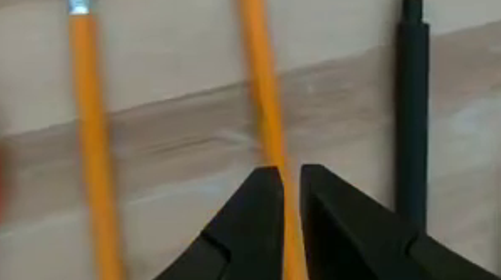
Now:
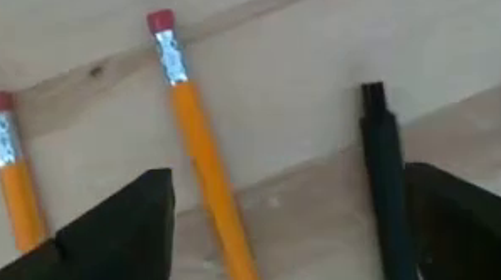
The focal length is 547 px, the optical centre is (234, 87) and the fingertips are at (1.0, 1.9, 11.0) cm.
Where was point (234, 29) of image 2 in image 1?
out of view
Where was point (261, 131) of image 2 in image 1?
[309, 23]
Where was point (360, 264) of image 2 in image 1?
[374, 155]
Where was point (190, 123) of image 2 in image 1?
[250, 5]
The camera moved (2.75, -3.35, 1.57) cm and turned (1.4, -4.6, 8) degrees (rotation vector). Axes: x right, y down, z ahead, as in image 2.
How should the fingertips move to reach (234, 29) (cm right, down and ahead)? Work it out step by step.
Match in image 1: out of view, so can't triangulate
Estimated depth ≈ 15.8 cm
Right of the camera = (x − centre x) × depth ÷ focal length = (234 − 234) × 15.8 ÷ 547 = 0.0 cm
Down from the camera = (y − centre y) × depth ÷ focal length = (29 − 87) × 15.8 ÷ 547 = -1.7 cm
Offset = (right, down, depth) − fingertips = (0.0, -1.7, 15.8) − (1.0, 1.9, 11.0) = (-1.0, -3.6, 4.8) cm
Between the fingers? no
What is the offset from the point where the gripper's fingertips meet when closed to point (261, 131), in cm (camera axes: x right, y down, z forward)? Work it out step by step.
Match in image 1: (309, 23)
Lens distortion: small
With the camera's turn undone = (309, 23) rotated by (-1.4, 4.6, -8) degrees = (345, 23)
Disparity in y = 23 − 131 = -108 px
Pixels from centre = 23 − 87 = -64 px
Depth = (focal length × move down − pixels from centre × move ahead) ÷ disparity = (547 × (-3.35) − (-64) × 1.57) ÷ (-108) = (-1832.45 − (-100.48)) ÷ (-108) = -1731.97 ÷ (-108) = 16.0 cm
Right of the camera = (x − centre x) × depth ÷ focal length = (261 − 234) × 16.0 ÷ 547 = 0.8 cm
Down from the camera = (y − centre y) × depth ÷ focal length = (131 − 87) × 16.0 ÷ 547 = 1.3 cm
Offset = (right, down, depth) − fingertips = (0.8, 1.3, 16.0) − (1.0, 1.9, 11.0) = (-0.2, -0.6, 5.0) cm
Between the fingers? no
